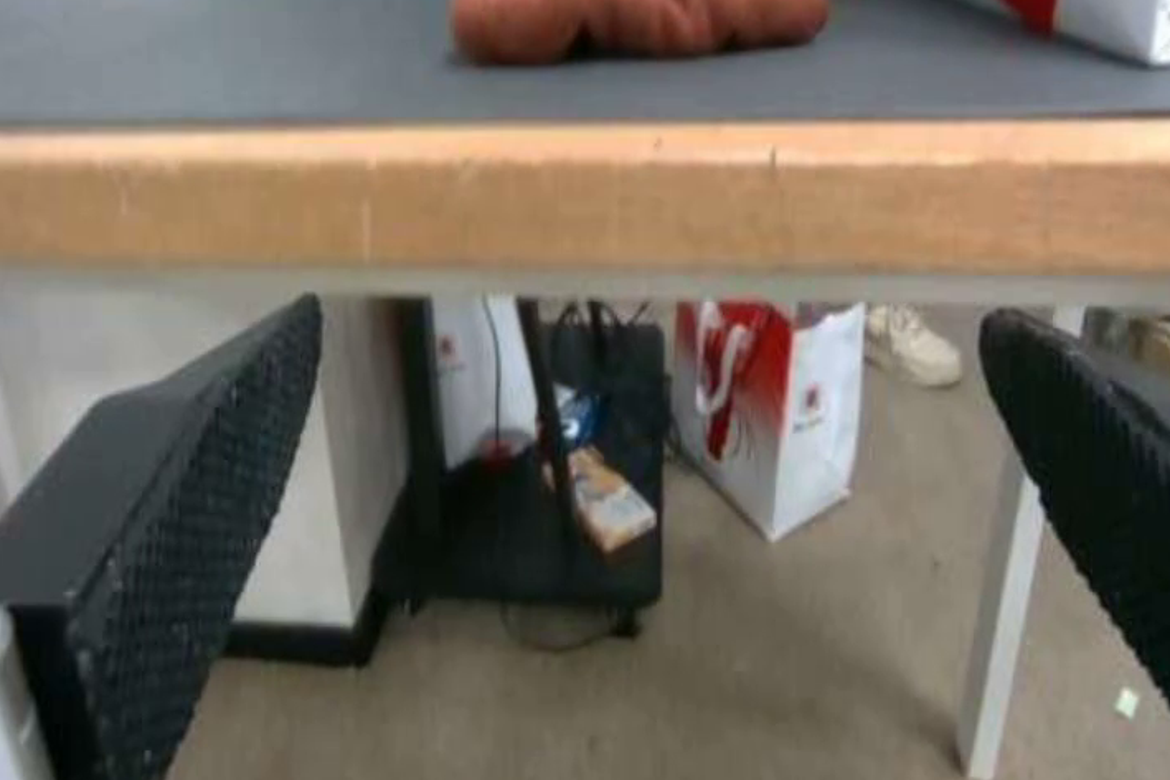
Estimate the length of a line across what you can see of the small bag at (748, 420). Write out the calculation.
Physical size ~ 33.7 cm
Edge pixels: (676, 418), (859, 424)
Size in the image = sqrt((859 - 676)**2 + (424 - 418)**2) = 183 px
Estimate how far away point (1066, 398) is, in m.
0.102
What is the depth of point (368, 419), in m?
1.199
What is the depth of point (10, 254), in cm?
22.2
